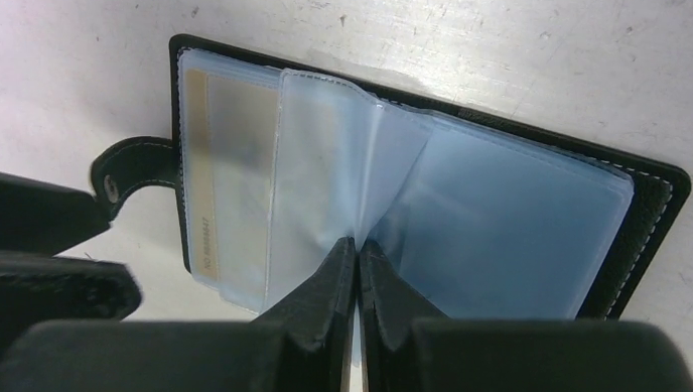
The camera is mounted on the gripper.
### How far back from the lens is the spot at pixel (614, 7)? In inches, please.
3.7 inches

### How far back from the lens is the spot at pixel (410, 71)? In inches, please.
4.8 inches

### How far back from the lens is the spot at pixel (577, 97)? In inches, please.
4.1 inches

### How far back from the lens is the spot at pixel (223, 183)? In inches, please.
6.3 inches

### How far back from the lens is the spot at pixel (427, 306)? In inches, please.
3.4 inches

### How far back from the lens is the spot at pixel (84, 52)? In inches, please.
7.0 inches

